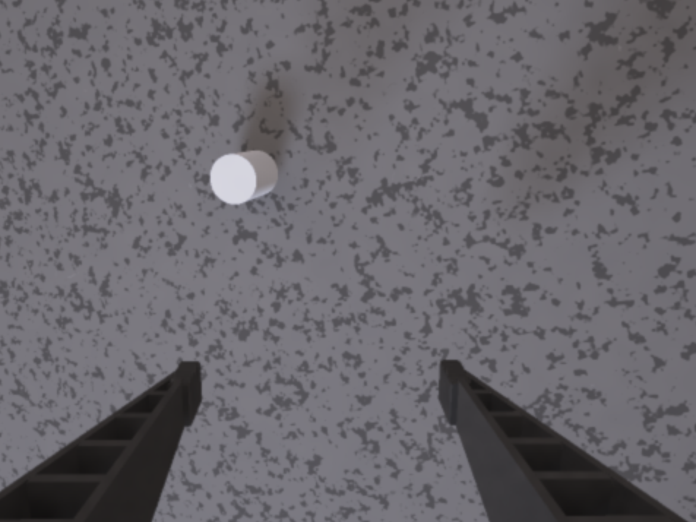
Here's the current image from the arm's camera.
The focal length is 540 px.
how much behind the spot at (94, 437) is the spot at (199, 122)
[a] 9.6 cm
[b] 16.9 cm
a
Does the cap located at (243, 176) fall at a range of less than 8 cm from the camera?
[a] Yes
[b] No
b
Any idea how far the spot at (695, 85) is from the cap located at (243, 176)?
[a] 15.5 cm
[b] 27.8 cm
a
